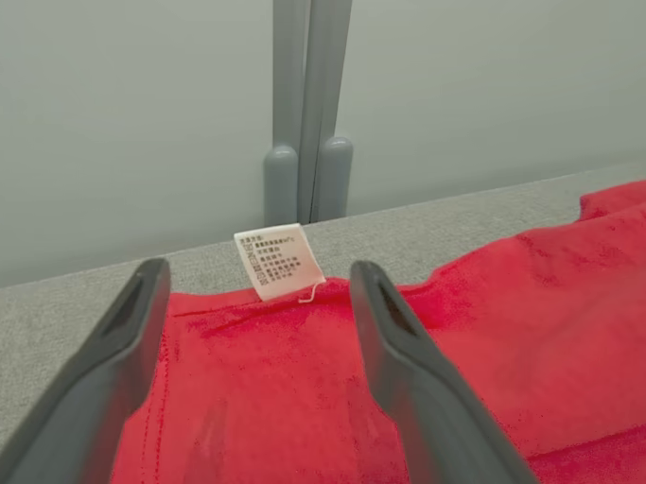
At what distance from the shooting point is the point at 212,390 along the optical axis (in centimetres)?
17.1

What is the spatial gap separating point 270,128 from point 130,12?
0.583 ft

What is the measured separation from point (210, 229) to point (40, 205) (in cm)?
19.5

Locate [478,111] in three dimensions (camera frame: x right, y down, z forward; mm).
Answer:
(178, -153, 576)

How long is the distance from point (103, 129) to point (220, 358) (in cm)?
34.0

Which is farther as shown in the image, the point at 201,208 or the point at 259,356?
the point at 201,208

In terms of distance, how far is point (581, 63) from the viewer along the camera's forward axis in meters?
0.577

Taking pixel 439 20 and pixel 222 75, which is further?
pixel 439 20

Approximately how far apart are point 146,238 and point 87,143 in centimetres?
14.2

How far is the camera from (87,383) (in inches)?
2.61

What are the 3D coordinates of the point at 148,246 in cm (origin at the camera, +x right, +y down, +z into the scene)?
(-21.3, 0.5, 54.1)

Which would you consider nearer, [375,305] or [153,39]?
[375,305]

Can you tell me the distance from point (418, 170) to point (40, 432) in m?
0.586

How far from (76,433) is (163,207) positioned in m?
0.481

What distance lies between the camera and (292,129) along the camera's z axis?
0.506 metres

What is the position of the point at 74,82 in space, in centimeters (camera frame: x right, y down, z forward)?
(-22.4, -14.6, 38.9)

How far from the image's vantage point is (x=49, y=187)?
44.7 centimetres

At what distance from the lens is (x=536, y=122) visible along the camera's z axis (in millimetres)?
618

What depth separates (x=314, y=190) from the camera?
0.573 m

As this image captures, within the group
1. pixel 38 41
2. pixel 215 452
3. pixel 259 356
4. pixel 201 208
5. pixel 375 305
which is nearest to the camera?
pixel 375 305

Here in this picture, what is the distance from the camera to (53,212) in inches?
18.39

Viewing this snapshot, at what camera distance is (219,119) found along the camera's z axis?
46.5cm

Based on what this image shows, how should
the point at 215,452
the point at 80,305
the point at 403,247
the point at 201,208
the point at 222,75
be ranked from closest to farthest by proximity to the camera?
the point at 215,452, the point at 80,305, the point at 403,247, the point at 222,75, the point at 201,208
